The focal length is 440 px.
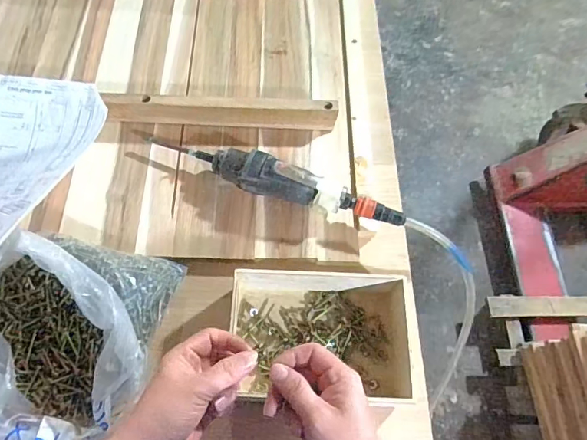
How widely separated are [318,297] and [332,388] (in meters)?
0.189

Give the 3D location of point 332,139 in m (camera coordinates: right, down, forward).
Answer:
(0.055, -0.115, 0.629)

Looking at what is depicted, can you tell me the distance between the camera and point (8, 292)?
45.2 centimetres

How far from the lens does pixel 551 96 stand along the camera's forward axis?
1746mm

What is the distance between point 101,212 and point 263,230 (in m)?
0.209

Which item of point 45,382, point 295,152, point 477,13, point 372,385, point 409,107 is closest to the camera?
point 45,382

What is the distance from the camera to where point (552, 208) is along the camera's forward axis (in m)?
1.437

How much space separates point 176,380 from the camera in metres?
0.344

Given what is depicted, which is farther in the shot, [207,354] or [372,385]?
[372,385]

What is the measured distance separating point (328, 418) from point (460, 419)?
3.555 feet

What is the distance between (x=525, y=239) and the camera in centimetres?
140.2

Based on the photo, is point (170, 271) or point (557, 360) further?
point (557, 360)

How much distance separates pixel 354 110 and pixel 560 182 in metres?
1.039

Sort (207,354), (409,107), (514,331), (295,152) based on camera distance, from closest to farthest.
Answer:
(207,354)
(295,152)
(514,331)
(409,107)

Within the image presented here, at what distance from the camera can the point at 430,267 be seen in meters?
1.412

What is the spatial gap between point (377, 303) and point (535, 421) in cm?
91.0

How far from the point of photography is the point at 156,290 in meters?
0.488

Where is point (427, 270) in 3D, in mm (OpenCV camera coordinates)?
(420, 158, 1414)

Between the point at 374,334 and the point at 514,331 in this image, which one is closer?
the point at 374,334

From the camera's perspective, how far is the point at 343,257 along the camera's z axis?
556 mm

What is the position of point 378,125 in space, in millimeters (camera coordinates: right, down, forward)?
(124, -139, 658)

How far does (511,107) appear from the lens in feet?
5.680

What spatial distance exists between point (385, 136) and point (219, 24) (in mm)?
323
